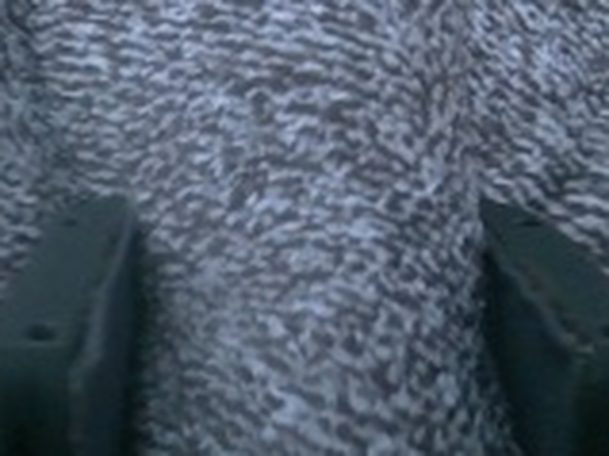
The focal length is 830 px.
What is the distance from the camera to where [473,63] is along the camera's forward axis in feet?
0.338

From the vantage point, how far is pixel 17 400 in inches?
2.67

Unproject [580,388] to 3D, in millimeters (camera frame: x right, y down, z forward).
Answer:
(23, 13, 72)

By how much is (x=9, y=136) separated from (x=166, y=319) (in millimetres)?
31

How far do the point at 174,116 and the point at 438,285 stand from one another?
0.035 metres

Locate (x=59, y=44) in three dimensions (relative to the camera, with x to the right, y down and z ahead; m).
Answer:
(-0.031, -0.023, 0.101)

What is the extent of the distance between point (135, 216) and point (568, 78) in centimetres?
5.5

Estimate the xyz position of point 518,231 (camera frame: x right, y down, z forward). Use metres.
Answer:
(0.023, 0.000, 0.092)

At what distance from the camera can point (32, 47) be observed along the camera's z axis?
0.337 feet

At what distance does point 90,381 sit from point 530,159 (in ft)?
0.191

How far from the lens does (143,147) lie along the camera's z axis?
94 mm

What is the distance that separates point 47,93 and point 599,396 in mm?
70

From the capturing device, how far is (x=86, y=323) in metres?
0.073

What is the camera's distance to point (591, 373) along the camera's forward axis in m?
0.072

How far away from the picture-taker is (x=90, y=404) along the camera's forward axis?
0.070 m

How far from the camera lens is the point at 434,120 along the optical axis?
0.313ft

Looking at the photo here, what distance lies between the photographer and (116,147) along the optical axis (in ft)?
0.313

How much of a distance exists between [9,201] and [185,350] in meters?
0.029
